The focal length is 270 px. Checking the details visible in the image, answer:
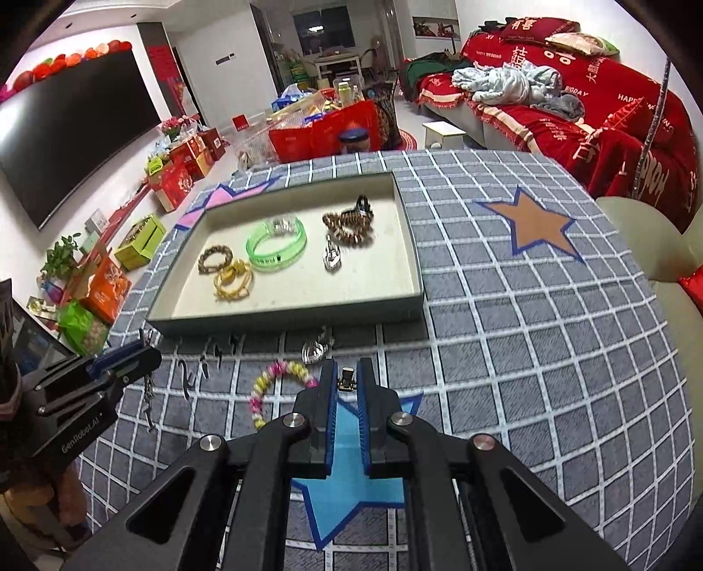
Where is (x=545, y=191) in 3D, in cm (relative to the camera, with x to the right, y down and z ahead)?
(31.2, -16.9, 30.9)

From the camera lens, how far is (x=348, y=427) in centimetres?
18.3

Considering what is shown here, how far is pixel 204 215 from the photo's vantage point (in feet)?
1.209

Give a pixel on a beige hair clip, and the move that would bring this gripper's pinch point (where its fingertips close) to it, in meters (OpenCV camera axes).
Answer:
(346, 380), offset (0.000, 0.002, -0.001)

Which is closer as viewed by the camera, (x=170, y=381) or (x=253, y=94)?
(x=170, y=381)

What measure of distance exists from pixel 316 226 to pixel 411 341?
19.2cm

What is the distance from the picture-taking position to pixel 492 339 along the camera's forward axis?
0.200 metres

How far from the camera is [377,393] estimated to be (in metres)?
0.093

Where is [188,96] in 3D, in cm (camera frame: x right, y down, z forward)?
(-212.5, -278.5, 243.8)

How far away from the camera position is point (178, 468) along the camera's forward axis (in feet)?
0.163

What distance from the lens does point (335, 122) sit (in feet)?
2.253

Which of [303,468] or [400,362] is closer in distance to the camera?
[303,468]

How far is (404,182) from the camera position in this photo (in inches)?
14.49

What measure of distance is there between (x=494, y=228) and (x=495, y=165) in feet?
0.621

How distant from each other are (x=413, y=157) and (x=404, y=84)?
2.485 meters

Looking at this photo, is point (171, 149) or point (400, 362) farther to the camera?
point (171, 149)

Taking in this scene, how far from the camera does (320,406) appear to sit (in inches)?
3.40

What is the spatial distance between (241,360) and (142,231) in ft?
5.963
